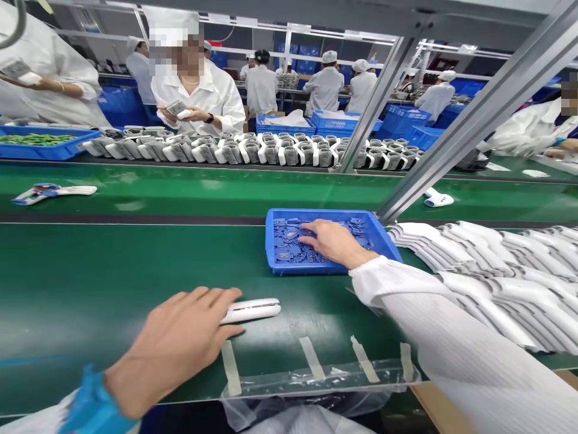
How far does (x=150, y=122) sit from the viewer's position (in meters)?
2.876

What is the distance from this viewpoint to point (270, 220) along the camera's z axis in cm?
39.5

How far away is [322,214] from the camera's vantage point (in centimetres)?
47.1

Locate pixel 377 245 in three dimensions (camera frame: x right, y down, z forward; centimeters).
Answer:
(19.2, 8.1, 41.9)

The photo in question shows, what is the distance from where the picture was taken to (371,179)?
2.853 feet

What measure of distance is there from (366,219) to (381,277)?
9.73 inches

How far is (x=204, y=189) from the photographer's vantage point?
1.358m

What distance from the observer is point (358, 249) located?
0.972ft

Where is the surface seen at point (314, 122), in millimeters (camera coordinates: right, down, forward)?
(243, -1231, 1819)

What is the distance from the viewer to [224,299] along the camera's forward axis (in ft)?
0.777

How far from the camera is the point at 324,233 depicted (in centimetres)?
32.8

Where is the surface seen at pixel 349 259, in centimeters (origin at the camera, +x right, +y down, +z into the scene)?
(8.9, 8.3, 28.3)

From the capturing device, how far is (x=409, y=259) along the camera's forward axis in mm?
468

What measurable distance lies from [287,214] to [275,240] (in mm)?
87

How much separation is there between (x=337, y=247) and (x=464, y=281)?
252mm

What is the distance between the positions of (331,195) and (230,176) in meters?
0.470
